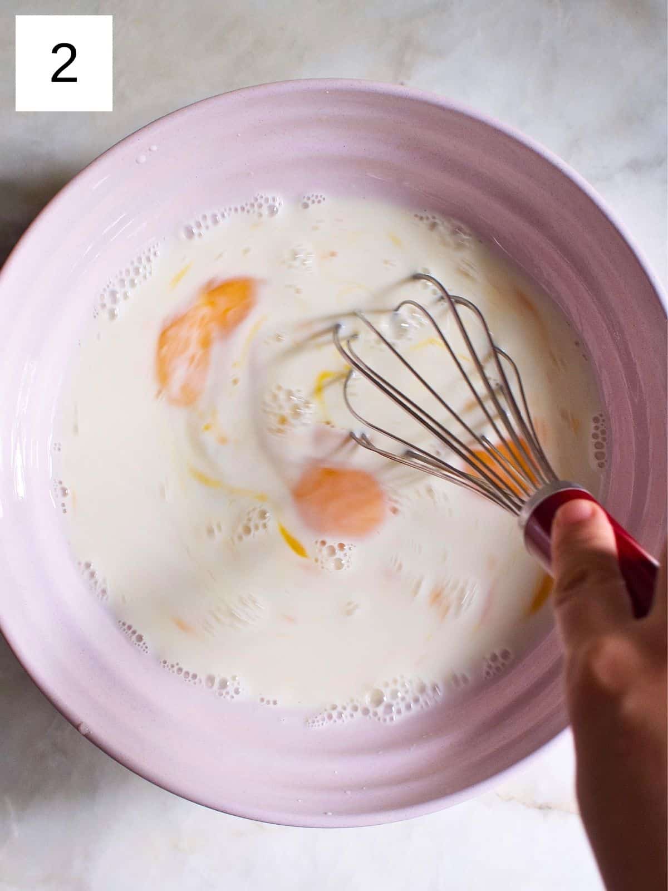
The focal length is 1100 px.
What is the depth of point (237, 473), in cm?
46.6
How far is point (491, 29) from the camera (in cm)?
48.7
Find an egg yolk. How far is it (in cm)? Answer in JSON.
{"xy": [200, 338], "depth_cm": 46.7}
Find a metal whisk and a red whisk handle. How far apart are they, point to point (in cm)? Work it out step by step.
Metal whisk: at (476, 449), depth ≈ 46.7 cm
Red whisk handle: at (626, 544), depth ≈ 33.9 cm
Gap in the image plane ≈ 4.2 cm
Depth gap = 46.7 - 33.9 = 12.8 cm
Total distance = √(gap in the image plane² + depth gap²) = √(4.2² + 12.8²) = 13.5 cm
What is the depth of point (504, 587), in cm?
47.0
